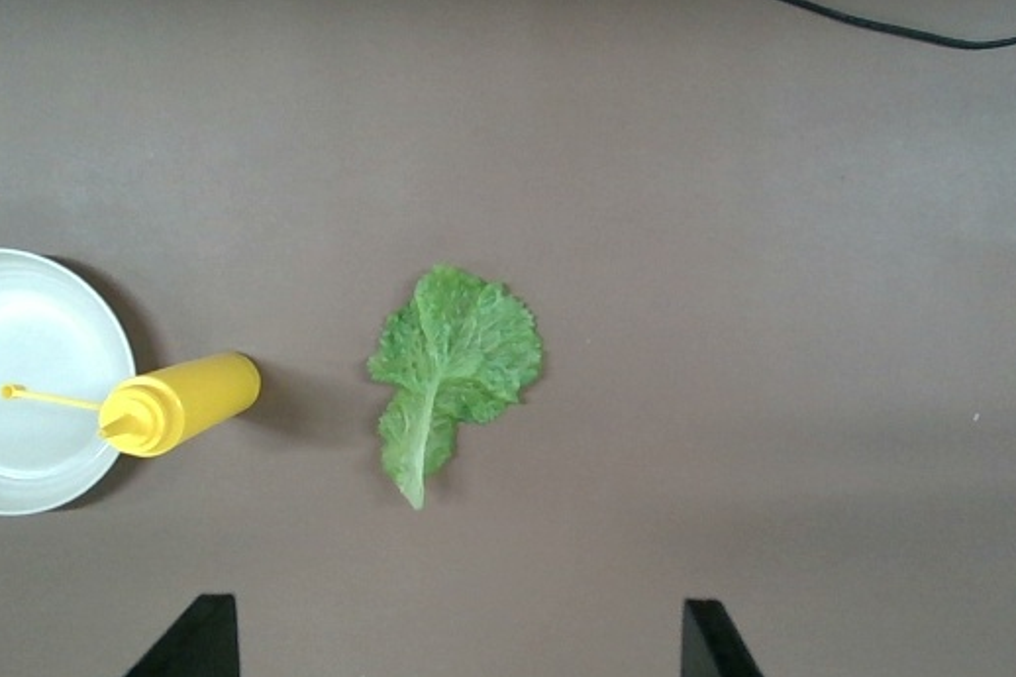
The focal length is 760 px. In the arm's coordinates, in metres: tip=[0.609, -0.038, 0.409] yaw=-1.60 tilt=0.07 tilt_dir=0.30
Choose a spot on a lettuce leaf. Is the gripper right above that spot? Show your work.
Lettuce leaf: pixel (461, 348)
Spot straight below the gripper: (510, 395)
Offset right in the image ≈ -0.034 m
Offset up in the image ≈ 0.035 m
Image right, in the arm's axes = (cos(yaw), sin(yaw)) = (cos(-1.60), sin(-1.60)) = (-0.029, -1.000)
Image up, in the arm's axes = (-sin(yaw), cos(yaw)) = (1.000, -0.029)
Move = offset right × image right + offset up × image up = -0.034 × (-0.029, -1.000) + 0.035 × (1.000, -0.029) = (0.036, 0.033) m
Goal = tip + move = (0.609, -0.038) + (0.036, 0.033) = (0.645, -0.005) m
Distance to move = √(0.036² + 0.033²) = 0.049 m
Lined up (within 0.02 m)? 0.049 ≥ 0.02, so no
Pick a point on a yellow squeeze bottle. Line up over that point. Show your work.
Yellow squeeze bottle: pixel (155, 411)
Spot straight below the gripper: (510, 395)
Offset right in the image ≈ -0.195 m
Offset up in the image ≈ 0.010 m (measured parallel to the ground, though from here the point appears below the landing spot)
Image right, in the arm's axes = (cos(yaw), sin(yaw)) = (cos(-1.60), sin(-1.60)) = (-0.029, -1.000)
Image up, in the arm's axes = (-sin(yaw), cos(yaw)) = (1.000, -0.029)
Move = offset right × image right + offset up × image up = -0.195 × (-0.029, -1.000) + 0.010 × (1.000, -0.029) = (0.016, 0.195) m
Goal = tip + move = (0.609, -0.038) + (0.016, 0.195) = (0.625, 0.157) m
Distance to move = √(0.016² + 0.195²) = 0.196 m
Already lined up (within 0.02 m)? 0.196 ≥ 0.02, so no
